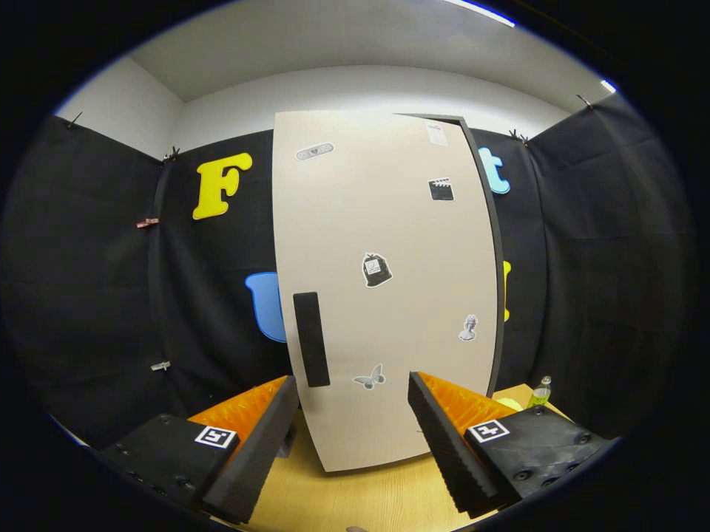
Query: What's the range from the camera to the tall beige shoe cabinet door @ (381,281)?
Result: About 13.6 inches.
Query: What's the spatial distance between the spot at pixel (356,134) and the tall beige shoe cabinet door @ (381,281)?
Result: Somewhere around 11.0 inches.
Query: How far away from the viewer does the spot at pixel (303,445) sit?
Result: Close to 20.0 inches.
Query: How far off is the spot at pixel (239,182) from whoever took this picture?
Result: Somewhere near 30.8 inches.
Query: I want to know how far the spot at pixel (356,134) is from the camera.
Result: Approximately 13.8 inches.
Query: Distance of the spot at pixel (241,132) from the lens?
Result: Around 33.9 inches.
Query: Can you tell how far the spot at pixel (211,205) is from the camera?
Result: 30.2 inches or so.
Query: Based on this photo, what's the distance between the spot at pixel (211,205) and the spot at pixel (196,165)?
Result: Around 10.5 inches, point to point.
